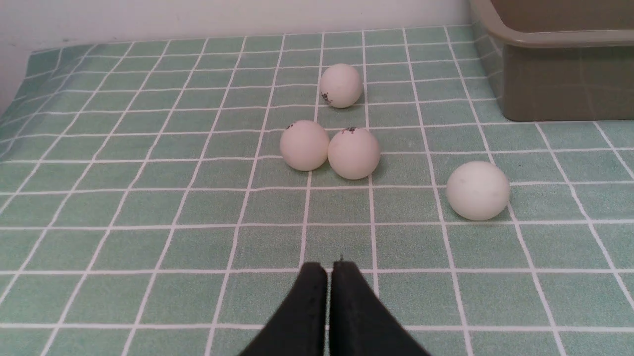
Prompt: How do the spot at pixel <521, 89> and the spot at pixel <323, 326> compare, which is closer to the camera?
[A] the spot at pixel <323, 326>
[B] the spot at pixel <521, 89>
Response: A

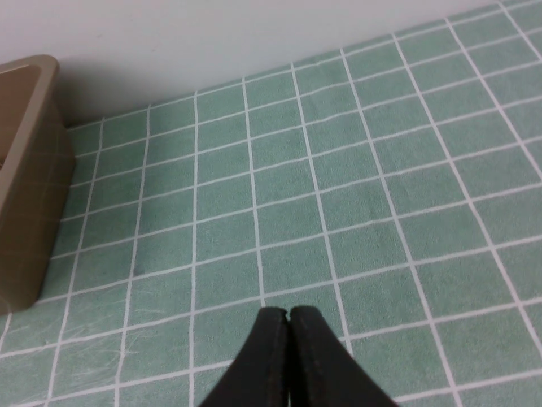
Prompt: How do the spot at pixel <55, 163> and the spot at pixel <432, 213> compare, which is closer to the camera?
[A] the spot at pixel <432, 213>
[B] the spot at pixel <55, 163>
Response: A

